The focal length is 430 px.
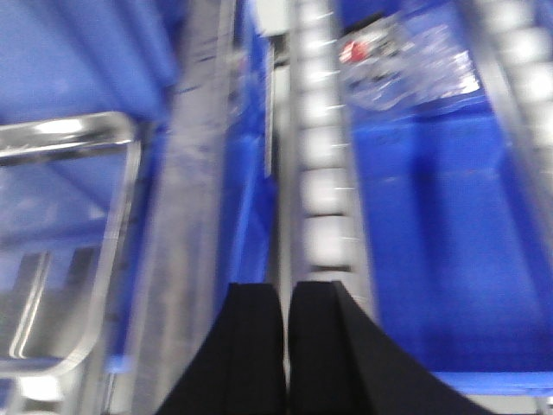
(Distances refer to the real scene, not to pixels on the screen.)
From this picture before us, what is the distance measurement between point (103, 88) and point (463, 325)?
0.658 meters

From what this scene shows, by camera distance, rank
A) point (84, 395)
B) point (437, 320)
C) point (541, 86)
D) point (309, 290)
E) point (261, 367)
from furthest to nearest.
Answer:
point (437, 320)
point (541, 86)
point (84, 395)
point (309, 290)
point (261, 367)

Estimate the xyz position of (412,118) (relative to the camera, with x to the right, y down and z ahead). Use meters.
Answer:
(0.249, -0.138, 0.792)

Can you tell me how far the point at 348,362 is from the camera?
0.084 m

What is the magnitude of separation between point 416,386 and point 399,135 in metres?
0.778

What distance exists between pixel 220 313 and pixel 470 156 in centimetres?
82.9

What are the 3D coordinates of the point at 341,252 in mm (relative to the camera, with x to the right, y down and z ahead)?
(37, 34, 248)

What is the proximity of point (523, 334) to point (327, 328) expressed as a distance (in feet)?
2.399

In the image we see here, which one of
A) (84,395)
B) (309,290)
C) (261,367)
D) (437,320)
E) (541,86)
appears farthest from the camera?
(437,320)

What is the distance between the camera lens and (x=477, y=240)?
0.785 m

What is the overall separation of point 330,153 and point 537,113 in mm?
150

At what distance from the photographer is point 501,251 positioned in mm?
768

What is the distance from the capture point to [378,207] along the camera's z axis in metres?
0.858

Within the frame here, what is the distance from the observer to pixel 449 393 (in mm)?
69

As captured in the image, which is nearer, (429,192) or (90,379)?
(90,379)

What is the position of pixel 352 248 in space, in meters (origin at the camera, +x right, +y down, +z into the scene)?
(0.043, 0.032, 0.246)

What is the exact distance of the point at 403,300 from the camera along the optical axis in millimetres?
753

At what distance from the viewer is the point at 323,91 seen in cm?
32.8

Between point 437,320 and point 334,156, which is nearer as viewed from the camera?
point 334,156

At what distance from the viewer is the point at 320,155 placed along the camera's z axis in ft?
0.964

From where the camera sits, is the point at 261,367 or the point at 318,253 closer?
the point at 261,367

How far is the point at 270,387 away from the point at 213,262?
16.8cm

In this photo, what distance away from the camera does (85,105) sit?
0.315 m
